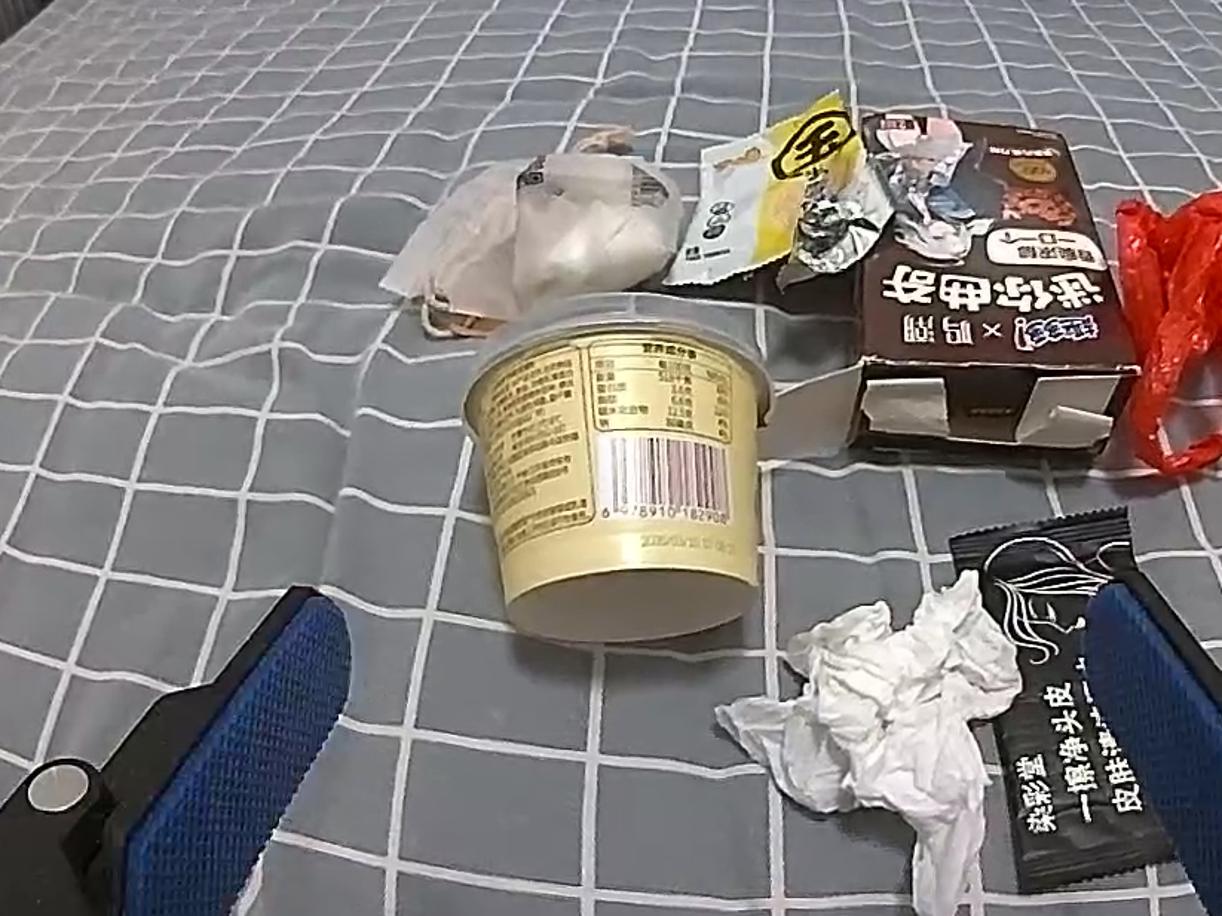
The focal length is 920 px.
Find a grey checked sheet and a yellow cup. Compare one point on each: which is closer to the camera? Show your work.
Grey checked sheet: at (125, 324), depth ≈ 35.1 cm
Yellow cup: at (624, 474), depth ≈ 21.4 cm
Comparison: 21.4 < 35.1
Answer: yellow cup
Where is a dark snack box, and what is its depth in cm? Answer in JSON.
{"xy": [994, 309], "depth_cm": 29.0}
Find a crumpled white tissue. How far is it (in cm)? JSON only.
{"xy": [891, 710], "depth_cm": 20.5}
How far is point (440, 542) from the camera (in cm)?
26.6
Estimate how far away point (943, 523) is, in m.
0.285
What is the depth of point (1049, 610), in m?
0.251
